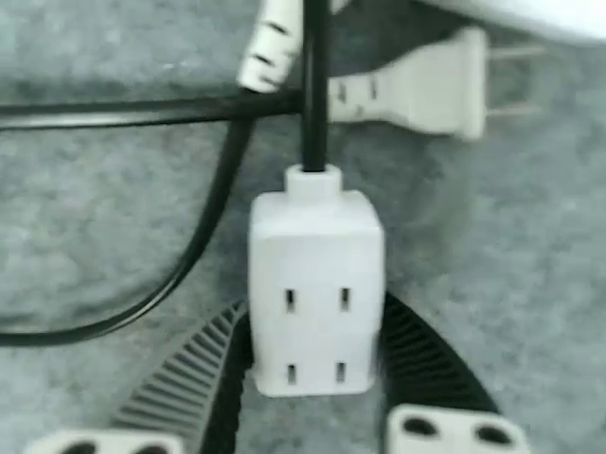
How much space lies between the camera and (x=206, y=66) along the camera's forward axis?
98 mm

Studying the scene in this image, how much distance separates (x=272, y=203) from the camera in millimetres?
94

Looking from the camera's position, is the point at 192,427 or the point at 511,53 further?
the point at 511,53

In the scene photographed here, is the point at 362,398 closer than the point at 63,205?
No

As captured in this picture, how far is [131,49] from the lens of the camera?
96 mm

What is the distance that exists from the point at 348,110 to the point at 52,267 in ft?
0.275

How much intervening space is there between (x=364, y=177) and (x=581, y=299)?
7.8cm

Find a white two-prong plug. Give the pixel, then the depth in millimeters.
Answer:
[417,91], 99 millimeters

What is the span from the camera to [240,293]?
117 millimetres

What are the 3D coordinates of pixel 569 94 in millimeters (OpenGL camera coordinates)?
(68, 34, -109)

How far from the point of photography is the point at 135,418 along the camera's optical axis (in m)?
0.078

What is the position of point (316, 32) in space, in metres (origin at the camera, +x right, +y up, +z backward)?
(0.003, 0.039, -0.085)

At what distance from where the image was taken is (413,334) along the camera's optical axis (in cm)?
10.0

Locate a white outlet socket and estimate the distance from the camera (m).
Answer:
[317, 252], 0.090 m

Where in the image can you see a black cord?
(313, 85)

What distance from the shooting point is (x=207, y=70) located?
9.9 cm

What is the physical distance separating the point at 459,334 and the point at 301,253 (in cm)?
6.6

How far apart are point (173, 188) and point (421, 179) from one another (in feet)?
0.208

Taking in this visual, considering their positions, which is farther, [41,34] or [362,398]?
[362,398]

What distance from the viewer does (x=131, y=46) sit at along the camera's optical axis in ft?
0.314
